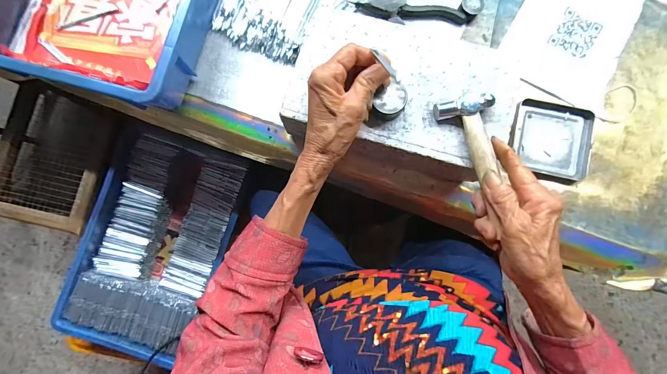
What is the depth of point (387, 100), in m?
0.299
